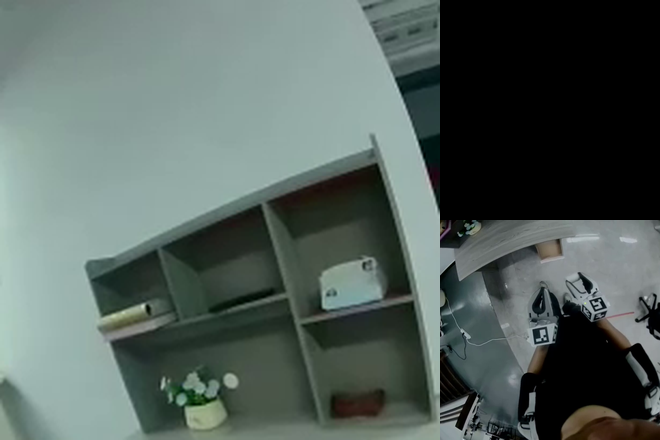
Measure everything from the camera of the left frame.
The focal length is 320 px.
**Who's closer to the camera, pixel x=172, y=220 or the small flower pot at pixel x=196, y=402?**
The small flower pot at pixel x=196, y=402.

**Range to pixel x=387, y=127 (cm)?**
68.4 cm.

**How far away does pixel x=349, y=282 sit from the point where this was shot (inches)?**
24.4 in.

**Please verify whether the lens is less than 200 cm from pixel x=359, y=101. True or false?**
True.

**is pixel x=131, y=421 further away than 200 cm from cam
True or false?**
False.

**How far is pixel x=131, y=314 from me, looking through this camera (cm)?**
81.2 cm.

